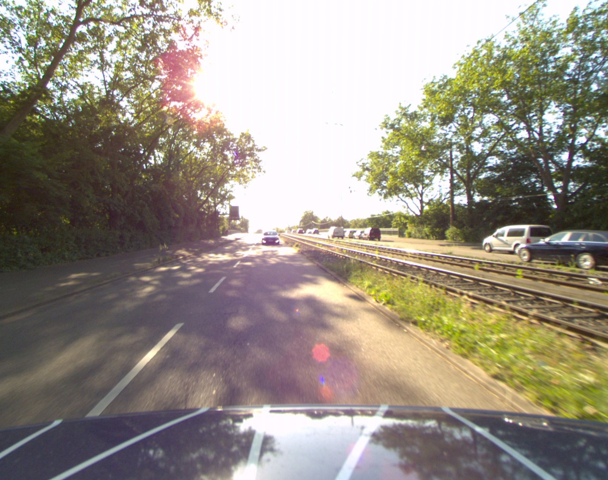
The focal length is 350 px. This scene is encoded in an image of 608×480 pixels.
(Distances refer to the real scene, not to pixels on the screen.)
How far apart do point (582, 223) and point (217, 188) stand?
133 feet

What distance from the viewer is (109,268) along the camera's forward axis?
14.2 meters

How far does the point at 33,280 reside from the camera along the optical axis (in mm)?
10724

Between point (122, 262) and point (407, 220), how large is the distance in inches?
1729

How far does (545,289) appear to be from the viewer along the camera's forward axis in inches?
374

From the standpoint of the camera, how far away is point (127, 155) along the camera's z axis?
69.8ft

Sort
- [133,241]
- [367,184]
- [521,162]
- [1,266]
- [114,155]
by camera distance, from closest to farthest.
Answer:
1. [1,266]
2. [114,155]
3. [133,241]
4. [521,162]
5. [367,184]

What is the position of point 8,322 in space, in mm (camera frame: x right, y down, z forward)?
(-5833, 1635, 6259)

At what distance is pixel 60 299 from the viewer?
8173mm

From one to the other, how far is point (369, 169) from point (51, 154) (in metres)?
43.0

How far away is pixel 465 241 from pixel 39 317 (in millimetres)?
37453

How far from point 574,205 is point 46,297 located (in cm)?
3419

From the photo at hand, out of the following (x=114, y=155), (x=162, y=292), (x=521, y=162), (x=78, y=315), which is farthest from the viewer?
(x=521, y=162)

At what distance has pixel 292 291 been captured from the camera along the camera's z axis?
31.2 ft

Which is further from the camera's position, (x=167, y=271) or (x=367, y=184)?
(x=367, y=184)

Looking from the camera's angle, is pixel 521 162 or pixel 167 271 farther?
pixel 521 162

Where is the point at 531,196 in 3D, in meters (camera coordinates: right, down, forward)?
(16.74, -3.29, 28.02)

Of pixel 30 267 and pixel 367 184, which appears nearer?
pixel 30 267

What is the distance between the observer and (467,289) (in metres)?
9.94

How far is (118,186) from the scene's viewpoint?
752 inches

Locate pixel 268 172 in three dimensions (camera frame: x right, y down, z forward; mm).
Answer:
(-4863, -8664, 43862)

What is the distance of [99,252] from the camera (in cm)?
1830

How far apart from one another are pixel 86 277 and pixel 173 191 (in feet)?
57.2
